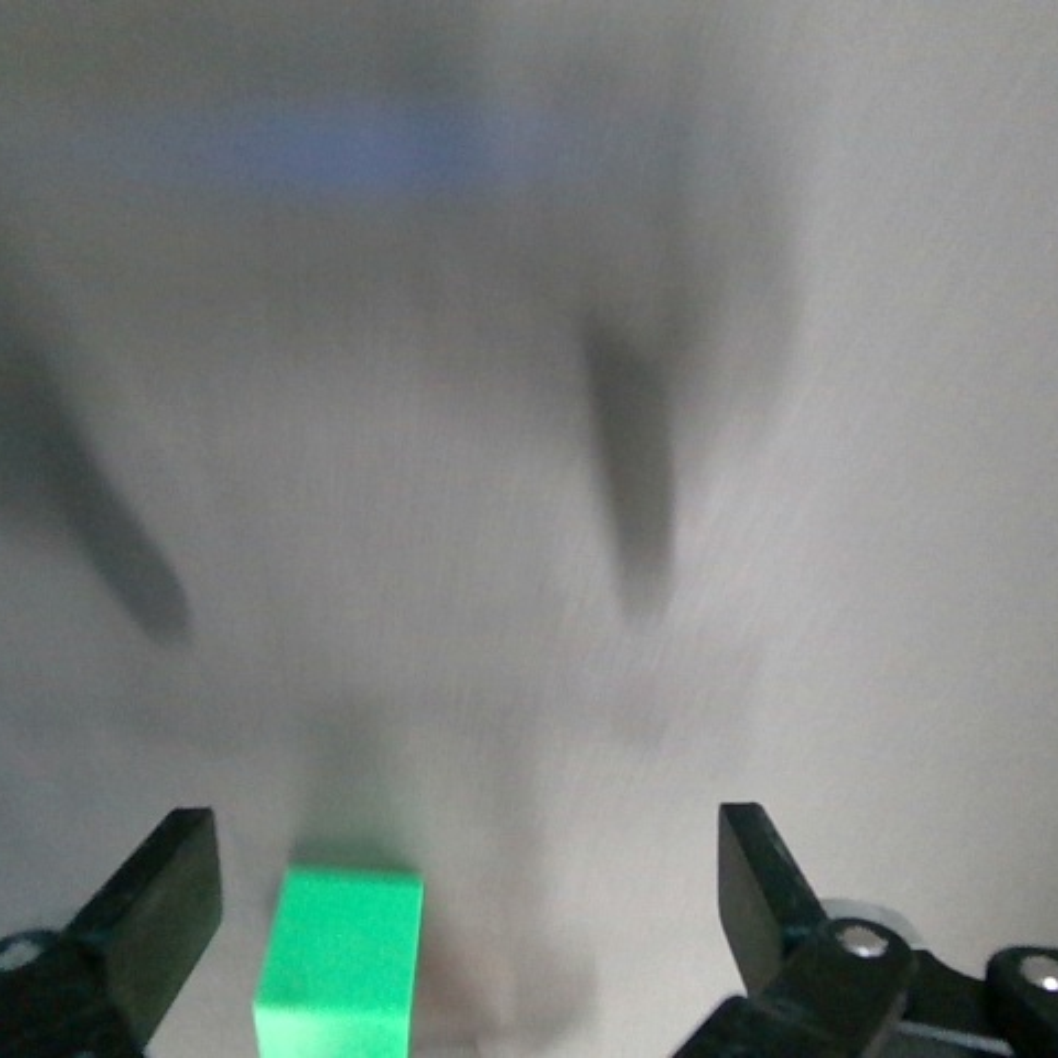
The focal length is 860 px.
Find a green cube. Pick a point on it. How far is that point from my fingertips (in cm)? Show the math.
Where the fingertips would meet: pixel (471, 861), depth ≈ 16.4 cm
Green cube: pixel (333, 997), depth ≈ 18.8 cm
Ahead = object depth - fingertip depth = 18.8 - 16.4 = 2.4 cm
Right of the fingertips ≈ -3.2 cm
Down from the fingertips ≈ 3.9 cm
Straight-line distance = √(ahead² + right² + down²) = √(2.4² + (-3.2)² + 3.9²) = 5.6 cm
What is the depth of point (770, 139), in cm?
11.4
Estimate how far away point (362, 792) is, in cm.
19.6
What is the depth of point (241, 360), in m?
0.13
